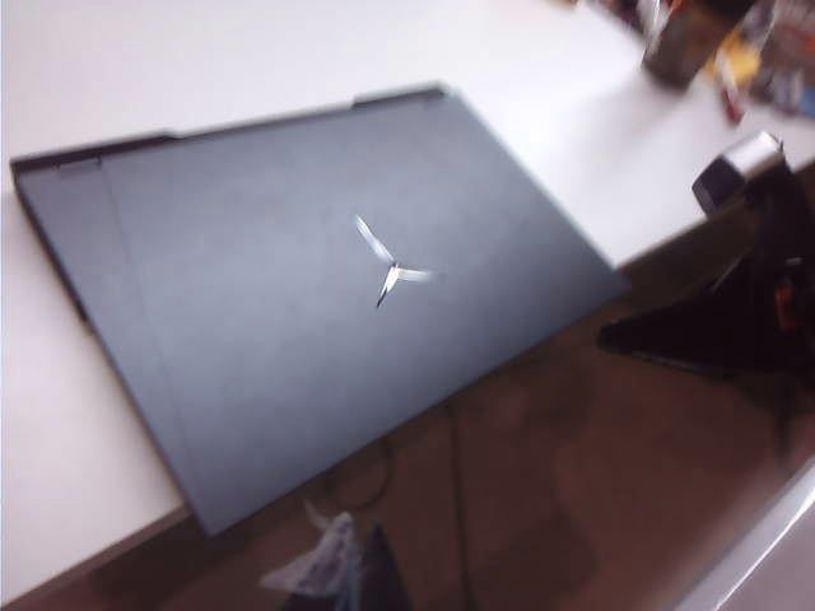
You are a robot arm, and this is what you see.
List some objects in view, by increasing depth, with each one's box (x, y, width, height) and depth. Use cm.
dark gray laptop: [13, 89, 611, 444]; 35.9 cm
red marker: [716, 50, 29, 75]; 76.1 cm
yellow object: [704, 31, 56, 56]; 80.7 cm

